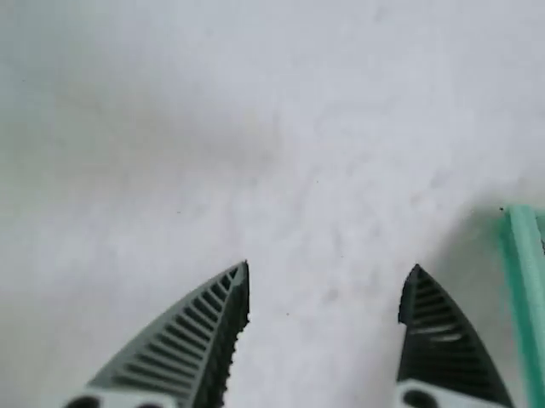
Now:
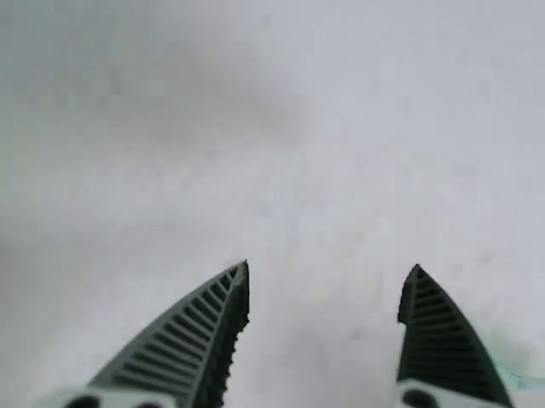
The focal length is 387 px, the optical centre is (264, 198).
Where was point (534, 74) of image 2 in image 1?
out of view
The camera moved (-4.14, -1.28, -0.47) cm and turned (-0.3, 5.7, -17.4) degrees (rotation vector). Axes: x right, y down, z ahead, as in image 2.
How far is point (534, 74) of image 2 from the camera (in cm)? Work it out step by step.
Same point in image 1: out of view, so can't triangulate
Depth by eye: about 17.5 cm
